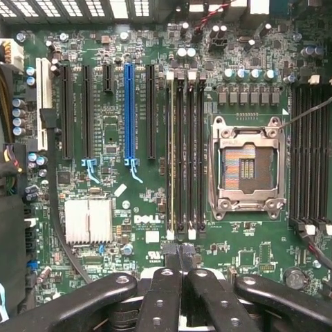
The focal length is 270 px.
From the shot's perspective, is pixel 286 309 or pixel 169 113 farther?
pixel 169 113

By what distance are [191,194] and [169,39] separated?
0.512 ft

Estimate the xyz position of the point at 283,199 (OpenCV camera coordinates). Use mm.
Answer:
(119, 34, 276)

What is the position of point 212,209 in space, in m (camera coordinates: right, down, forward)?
(0.047, 0.044, 0.276)

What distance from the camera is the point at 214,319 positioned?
0.075 metres

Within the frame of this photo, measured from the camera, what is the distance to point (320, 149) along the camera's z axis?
27.9 centimetres

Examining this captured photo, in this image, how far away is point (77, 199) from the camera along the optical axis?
0.272m

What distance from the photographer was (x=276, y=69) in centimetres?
27.5

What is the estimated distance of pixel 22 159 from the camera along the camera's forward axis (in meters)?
0.257

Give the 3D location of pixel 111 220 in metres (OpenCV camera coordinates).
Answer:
(-0.055, 0.055, 0.271)

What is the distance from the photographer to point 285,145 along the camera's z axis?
0.278m

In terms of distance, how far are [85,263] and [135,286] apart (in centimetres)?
19.9

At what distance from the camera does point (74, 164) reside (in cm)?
27.1

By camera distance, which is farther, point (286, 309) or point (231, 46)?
point (231, 46)

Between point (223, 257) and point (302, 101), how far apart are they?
176 millimetres

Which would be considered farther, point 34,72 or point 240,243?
point 240,243

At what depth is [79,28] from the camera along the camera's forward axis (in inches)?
10.46

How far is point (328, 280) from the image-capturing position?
28.8 centimetres

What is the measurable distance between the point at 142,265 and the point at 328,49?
289 mm

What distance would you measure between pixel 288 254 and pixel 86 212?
21.1 cm

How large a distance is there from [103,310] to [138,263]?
192mm

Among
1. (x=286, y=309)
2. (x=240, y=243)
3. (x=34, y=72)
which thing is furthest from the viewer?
(x=240, y=243)

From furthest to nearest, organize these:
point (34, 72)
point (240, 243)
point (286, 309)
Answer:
point (240, 243), point (34, 72), point (286, 309)
